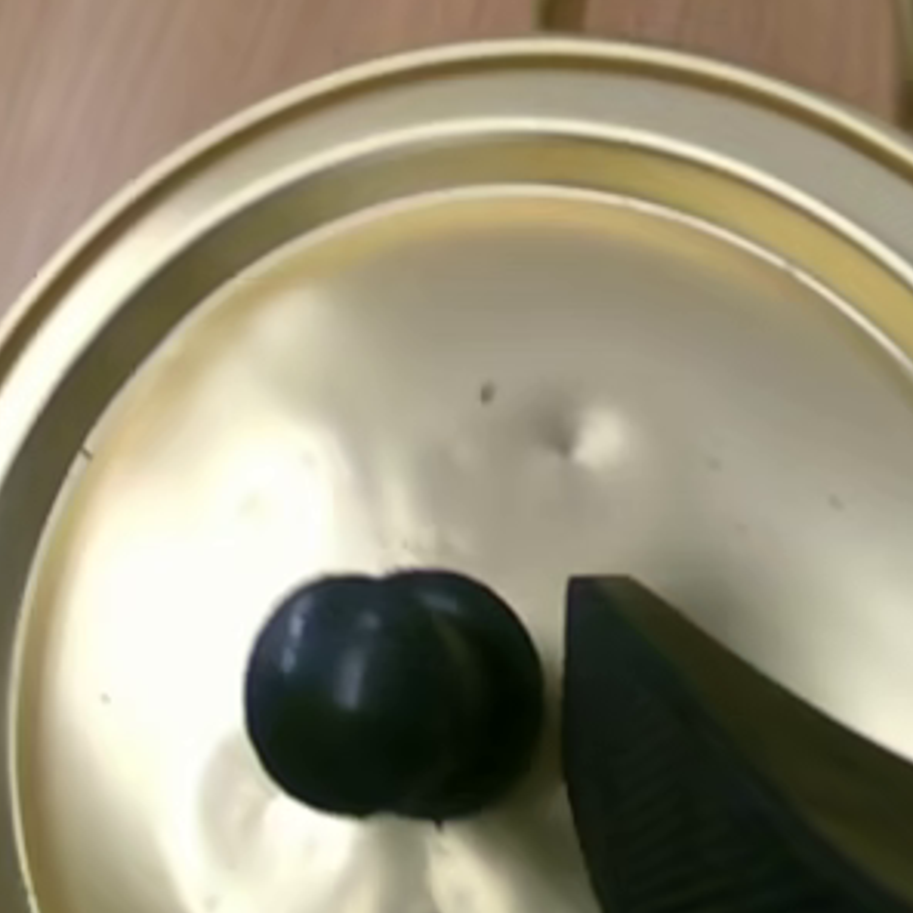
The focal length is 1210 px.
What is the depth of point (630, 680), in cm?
9.5
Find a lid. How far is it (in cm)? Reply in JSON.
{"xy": [522, 313], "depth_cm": 14.8}
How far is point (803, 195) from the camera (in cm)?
13.8
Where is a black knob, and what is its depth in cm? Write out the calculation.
Pixel: (390, 689)
Opposite edges: (393, 575), (393, 812)
Size in the image = 812 − 575 = 237 px
Physical size ≈ 2.2 cm
Depth = focal length × physical size ÷ size in the image = 1210 × 2.2 ÷ 237 = 11.2 cm
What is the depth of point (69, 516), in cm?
16.3
